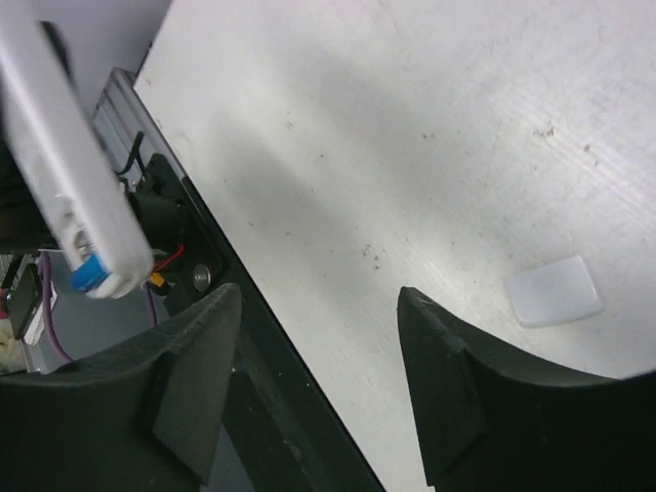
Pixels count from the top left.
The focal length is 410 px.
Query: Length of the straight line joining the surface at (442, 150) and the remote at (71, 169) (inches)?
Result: 9.5 in or so.
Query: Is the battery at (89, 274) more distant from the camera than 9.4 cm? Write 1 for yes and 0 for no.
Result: 1
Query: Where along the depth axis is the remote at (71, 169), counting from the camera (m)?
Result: Maybe 0.127 m.
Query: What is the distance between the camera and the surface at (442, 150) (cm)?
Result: I'd say 29.7 cm.
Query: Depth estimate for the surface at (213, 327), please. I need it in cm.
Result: Somewhere near 11.4 cm.
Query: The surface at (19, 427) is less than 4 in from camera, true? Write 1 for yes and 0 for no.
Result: 1
